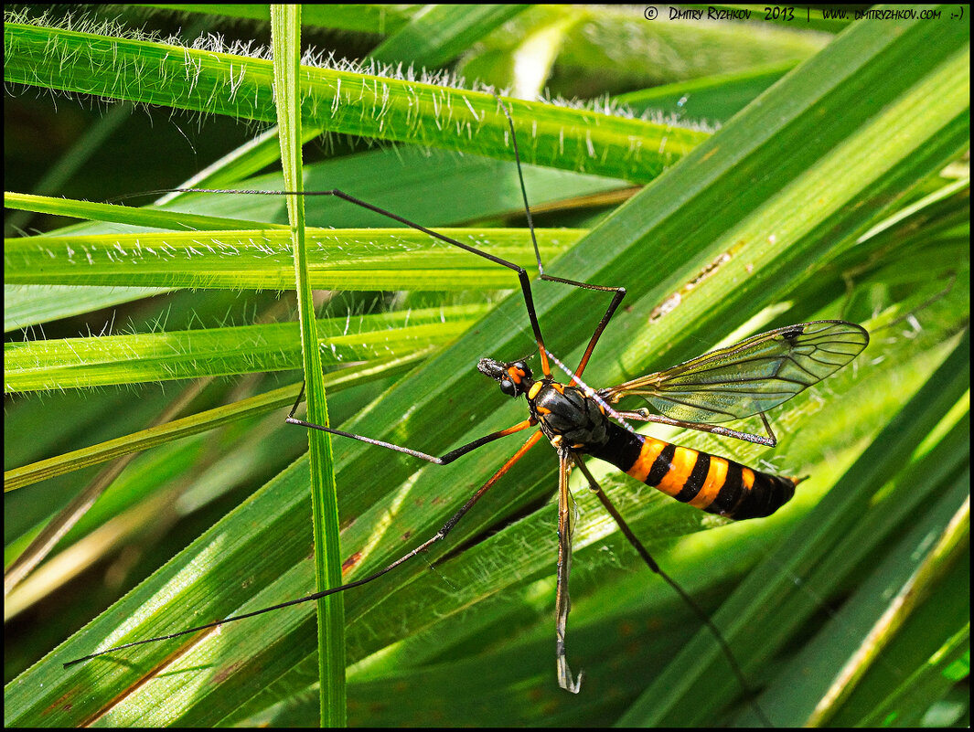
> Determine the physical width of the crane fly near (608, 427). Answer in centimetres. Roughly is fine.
3
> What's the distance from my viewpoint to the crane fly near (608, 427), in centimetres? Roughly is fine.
5
